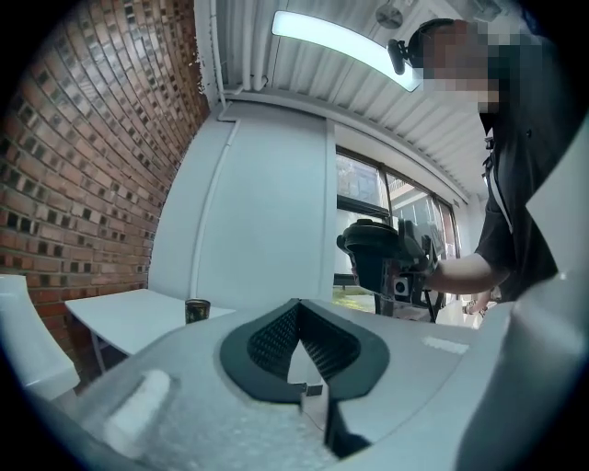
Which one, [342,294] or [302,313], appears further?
[342,294]

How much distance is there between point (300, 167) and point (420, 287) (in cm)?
117.5

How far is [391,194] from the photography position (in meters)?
1.790

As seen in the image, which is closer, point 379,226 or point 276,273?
point 379,226

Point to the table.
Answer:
(110,317)

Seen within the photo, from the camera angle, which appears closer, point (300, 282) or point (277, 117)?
point (300, 282)

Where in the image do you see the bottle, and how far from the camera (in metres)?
[197,311], 0.333 metres

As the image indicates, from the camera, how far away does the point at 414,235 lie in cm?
13.7

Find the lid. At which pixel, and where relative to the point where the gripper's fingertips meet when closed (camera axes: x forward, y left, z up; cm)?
[369,232], offset (5.7, -8.6, 5.4)

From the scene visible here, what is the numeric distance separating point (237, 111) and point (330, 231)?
1.565m

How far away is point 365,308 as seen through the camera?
1.338 metres

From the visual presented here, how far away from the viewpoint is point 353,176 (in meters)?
1.665

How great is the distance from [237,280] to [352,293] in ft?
3.763

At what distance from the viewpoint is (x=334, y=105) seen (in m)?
1.310

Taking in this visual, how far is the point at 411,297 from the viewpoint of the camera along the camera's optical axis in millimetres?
166

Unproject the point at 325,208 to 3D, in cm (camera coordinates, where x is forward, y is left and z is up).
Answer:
(108.5, -23.1, 19.2)

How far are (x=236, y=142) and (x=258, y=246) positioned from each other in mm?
955

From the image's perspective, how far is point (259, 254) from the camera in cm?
92.3

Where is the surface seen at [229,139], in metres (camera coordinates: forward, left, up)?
(1.035, 0.594, 0.831)

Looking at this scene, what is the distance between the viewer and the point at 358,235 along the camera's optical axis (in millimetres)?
176
